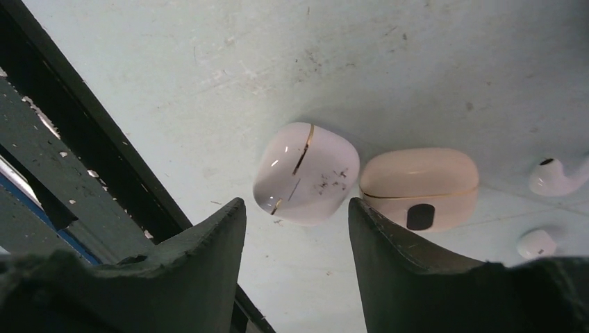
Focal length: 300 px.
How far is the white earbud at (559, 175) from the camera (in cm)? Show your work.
Actual span ~ 1.6 cm
Opposite edges: (559, 160), (559, 195)
Apparent span = 195 - 160 = 35 px
Depth = focal length * actual span / apparent span = 300 * 1.6 / 35 = 13.7 cm
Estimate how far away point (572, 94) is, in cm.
12.4
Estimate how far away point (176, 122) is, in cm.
15.1
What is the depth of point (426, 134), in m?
0.141
